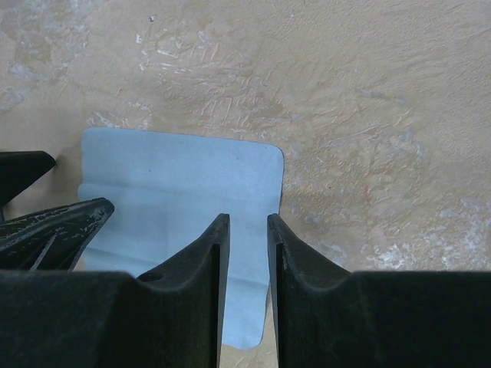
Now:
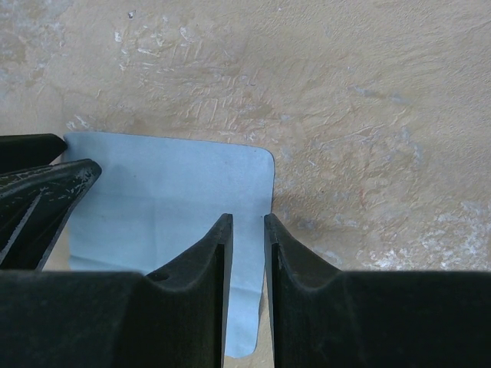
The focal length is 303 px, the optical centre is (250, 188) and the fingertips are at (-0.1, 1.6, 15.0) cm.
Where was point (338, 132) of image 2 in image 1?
[345, 131]
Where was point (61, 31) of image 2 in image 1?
[86, 33]
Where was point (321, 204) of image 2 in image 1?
[327, 199]
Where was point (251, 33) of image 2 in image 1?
[265, 37]
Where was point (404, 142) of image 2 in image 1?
[408, 141]
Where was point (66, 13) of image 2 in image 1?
[91, 16]
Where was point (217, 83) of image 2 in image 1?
[231, 83]
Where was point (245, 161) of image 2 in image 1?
[256, 157]
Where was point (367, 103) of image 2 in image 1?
[373, 104]
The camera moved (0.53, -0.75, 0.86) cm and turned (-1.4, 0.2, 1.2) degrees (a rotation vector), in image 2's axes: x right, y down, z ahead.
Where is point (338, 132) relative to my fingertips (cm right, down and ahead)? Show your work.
Match in image 1: (345, 131)
Lens distortion: small
Corrected for the turn = (345, 131) rotated by (1.4, -0.2, -1.2) degrees = (343, 121)
Shift in y = 121 - 132 = -11 px
Pixels from centre = 121 - 188 = -67 px
Depth = (focal length * move down - pixels from centre * move ahead) / shift = (303 * (-0.75) - (-67) * 0.86) / (-11) = (-227.25 - (-57.62)) / (-11) = -169.63 / (-11) = 15.4 cm
Right of the camera = (x - centre x) * depth / focal length = (338 - 250) * 15.4 / 303 = 4.5 cm
Down from the camera = (y - centre y) * depth / focal length = (132 - 188) * 15.4 / 303 = -2.8 cm
From the fingertips = (right, down, depth) - fingertips = (4.5, -2.8, 15.4) - (-0.1, 1.6, 15.0) = (4.6, -4.4, 0.4) cm
Between the fingers? no
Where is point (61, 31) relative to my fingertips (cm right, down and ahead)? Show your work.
Match in image 1: (86, 33)
Lens distortion: small
Corrected for the turn = (86, 33) rotated by (1.4, -0.2, -1.2) degrees = (79, 27)
Shift in x = 79 - 61 = 18 px
Pixels from centre = 79 - 250 = -171 px
Depth = (focal length * move right - pixels from centre * move ahead) / shift = (303 * 0.53 - (-171) * 0.86) / 18 = (160.59 - (-147.06)) / 18 = 307.65 / 18 = 17.1 cm
Right of the camera: about -10.9 cm
Down from the camera: about -9.0 cm
From the fingertips = (right, down, depth) - fingertips = (-10.9, -9.0, 17.1) - (-0.1, 1.6, 15.0) = (-10.8, -10.6, 2.1) cm
Between the fingers? no
